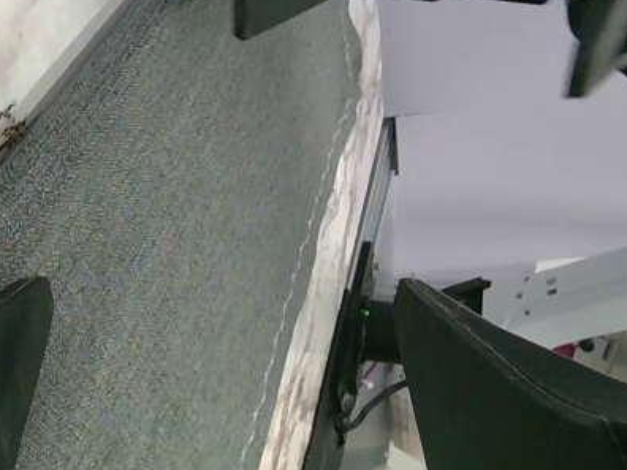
distance from camera to the spot at column 263, row 274?
Seen from the camera, the spot at column 263, row 274 lies at a depth of 33.9 centimetres.

Distance of the spot at column 266, row 420 from the lens?
The spot at column 266, row 420 is at a depth of 36.5 centimetres.

Note to self: check how much farther the spot at column 281, row 7 is from the camera than the spot at column 515, row 404.
The extra depth of the spot at column 281, row 7 over the spot at column 515, row 404 is 10.2 centimetres.

From this vantage point, how far off is the spot at column 570, row 402?
The spot at column 570, row 402 is at a depth of 7.9 centimetres.

What is the distance between the camera and the spot at column 453, row 434?
The depth of the spot at column 453, row 434 is 11.4 centimetres.

I want to know how far the spot at column 626, row 157 is from the camera.
The spot at column 626, row 157 sits 80.7 centimetres from the camera.

